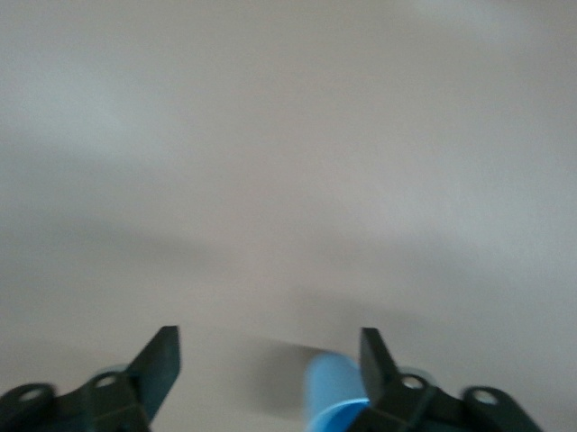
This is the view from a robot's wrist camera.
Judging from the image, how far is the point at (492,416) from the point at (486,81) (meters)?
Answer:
0.348
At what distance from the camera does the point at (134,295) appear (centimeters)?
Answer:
34.4
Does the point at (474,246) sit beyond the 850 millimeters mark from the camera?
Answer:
nope
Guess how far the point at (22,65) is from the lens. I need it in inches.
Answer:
12.5
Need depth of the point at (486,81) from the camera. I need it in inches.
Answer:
13.6
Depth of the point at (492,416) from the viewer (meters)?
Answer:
0.093
